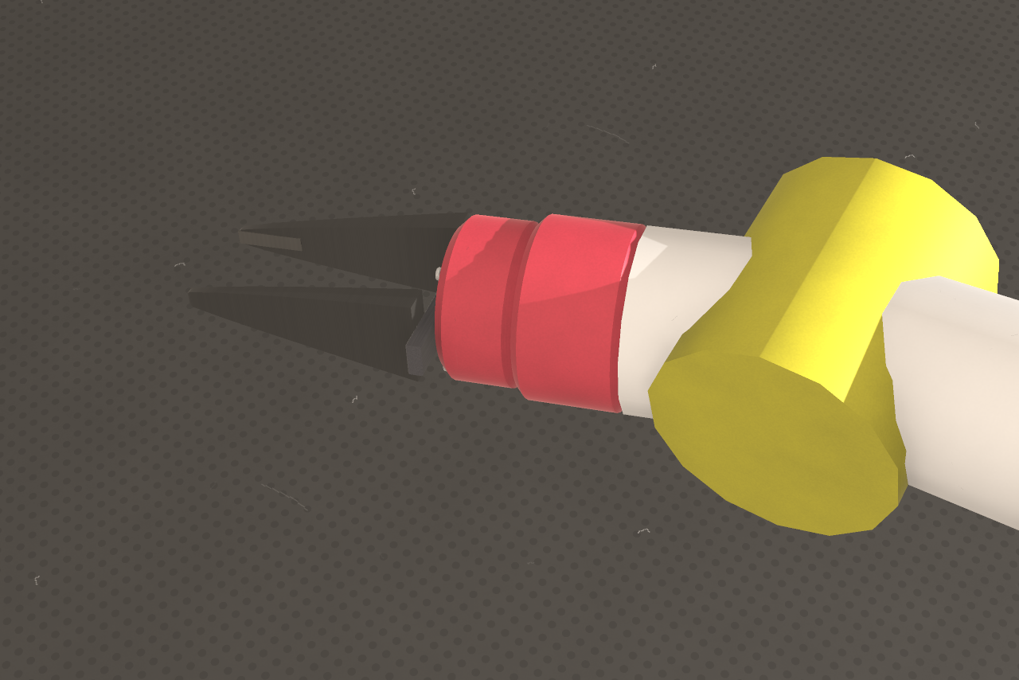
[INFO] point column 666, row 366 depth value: 50 cm.
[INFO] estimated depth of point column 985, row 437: 45 cm.
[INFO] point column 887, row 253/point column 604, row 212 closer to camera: Point column 887, row 253.
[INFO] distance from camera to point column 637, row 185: 96 cm.
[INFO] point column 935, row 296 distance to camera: 48 cm.
